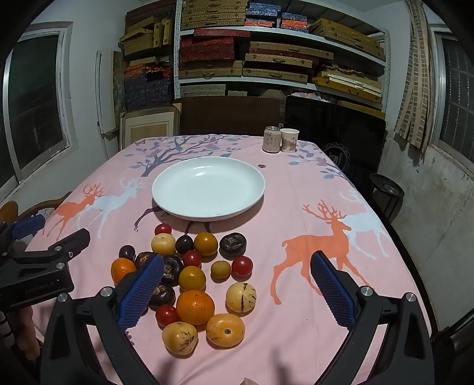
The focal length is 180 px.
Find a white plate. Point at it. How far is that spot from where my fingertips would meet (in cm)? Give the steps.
Where the fingertips would meet: pixel (240, 252), depth ≈ 12.9 cm
White plate: pixel (206, 189), depth ≈ 42.8 cm
Ahead = object depth - fingertip depth = 42.8 - 12.9 = 29.9 cm
Right of the fingertips ≈ -7.7 cm
Down from the fingertips ≈ -6.7 cm
Distance = √(ahead² + right² + down²) = √(29.9² + (-7.7)² + (-6.7)²) = 31.6 cm
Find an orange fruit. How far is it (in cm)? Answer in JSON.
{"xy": [195, 305], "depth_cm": 17.8}
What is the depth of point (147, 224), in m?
0.331
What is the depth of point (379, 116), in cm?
114.3
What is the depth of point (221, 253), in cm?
29.0
